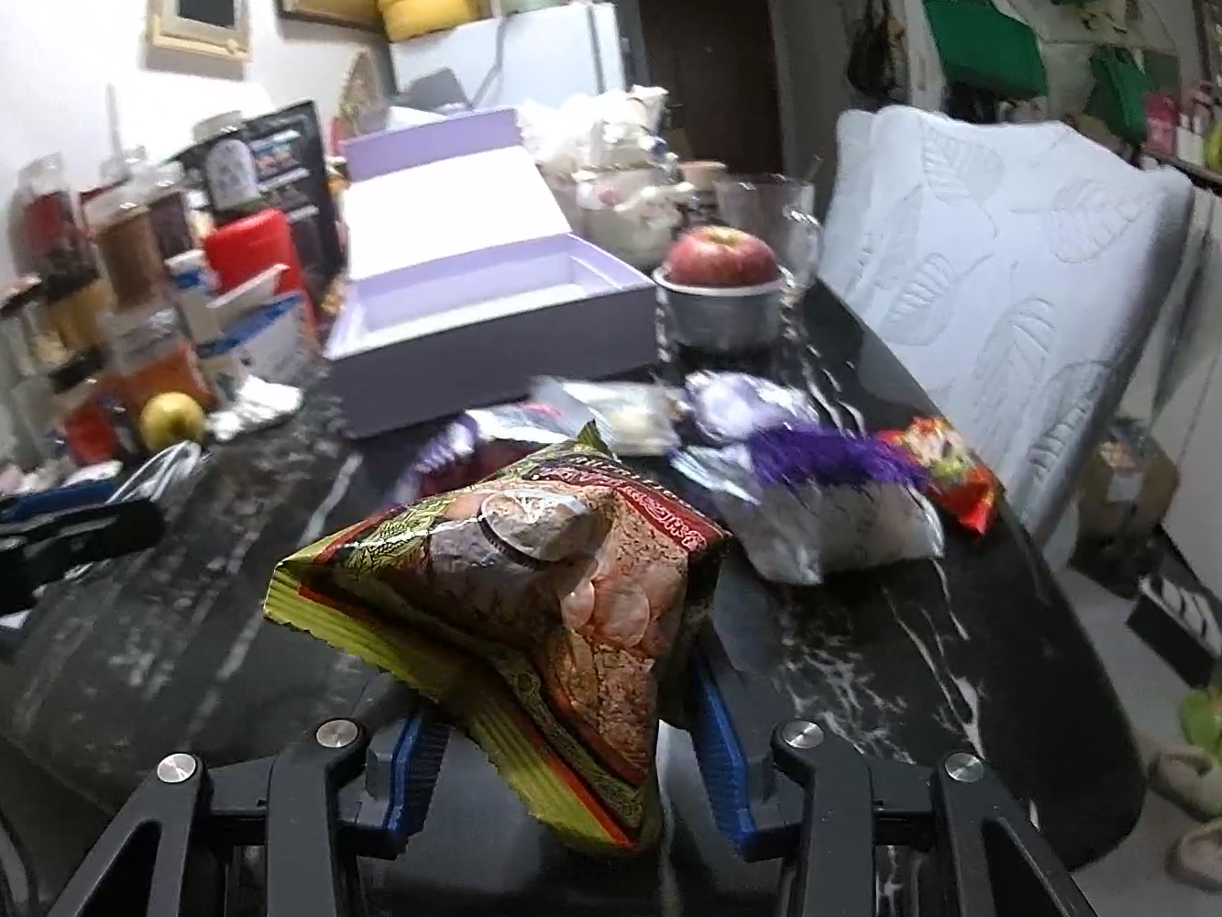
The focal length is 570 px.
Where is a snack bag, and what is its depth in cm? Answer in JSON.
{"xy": [538, 600], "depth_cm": 8.5}
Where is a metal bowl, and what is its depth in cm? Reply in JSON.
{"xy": [707, 318], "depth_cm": 35.5}
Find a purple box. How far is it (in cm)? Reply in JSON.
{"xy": [472, 289], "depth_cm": 53.4}
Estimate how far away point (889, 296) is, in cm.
52.4
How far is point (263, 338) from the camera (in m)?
0.425
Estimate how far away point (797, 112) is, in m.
2.996
